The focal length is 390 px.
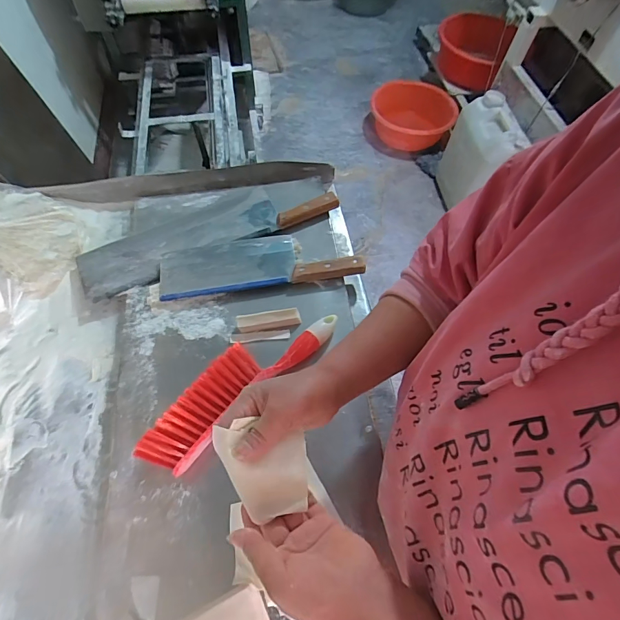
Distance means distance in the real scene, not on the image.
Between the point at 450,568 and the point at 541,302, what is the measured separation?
189mm

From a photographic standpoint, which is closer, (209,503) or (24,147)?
(209,503)

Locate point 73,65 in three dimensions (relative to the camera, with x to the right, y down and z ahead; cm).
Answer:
(-106.5, -109.9, 174.1)

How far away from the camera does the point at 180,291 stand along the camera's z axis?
2.009ft

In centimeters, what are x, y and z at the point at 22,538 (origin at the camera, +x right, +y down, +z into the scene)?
(-35.8, 28.4, 48.2)

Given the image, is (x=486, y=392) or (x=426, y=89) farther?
(x=426, y=89)

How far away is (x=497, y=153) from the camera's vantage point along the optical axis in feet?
4.910

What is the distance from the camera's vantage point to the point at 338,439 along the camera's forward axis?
518mm

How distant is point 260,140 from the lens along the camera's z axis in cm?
218.7

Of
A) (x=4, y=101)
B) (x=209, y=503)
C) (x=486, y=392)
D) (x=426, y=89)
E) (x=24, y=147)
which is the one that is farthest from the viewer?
(x=426, y=89)

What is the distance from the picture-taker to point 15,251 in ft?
2.097

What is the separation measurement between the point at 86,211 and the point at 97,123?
1.545 metres

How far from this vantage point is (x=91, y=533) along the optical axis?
484mm

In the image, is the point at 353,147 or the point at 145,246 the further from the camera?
the point at 353,147

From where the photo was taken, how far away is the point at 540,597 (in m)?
0.195

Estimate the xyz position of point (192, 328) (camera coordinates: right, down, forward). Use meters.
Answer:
(-0.181, 0.028, 0.597)

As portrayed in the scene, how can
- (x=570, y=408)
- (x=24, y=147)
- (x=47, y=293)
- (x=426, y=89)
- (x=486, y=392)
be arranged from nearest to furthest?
1. (x=570, y=408)
2. (x=486, y=392)
3. (x=47, y=293)
4. (x=24, y=147)
5. (x=426, y=89)

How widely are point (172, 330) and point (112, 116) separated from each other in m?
1.961

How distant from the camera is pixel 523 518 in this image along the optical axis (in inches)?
7.85

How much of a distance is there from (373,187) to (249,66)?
0.862 m

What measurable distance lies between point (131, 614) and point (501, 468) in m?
0.437

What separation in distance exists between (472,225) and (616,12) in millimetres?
1504

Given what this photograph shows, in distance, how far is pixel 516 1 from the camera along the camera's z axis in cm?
166.9
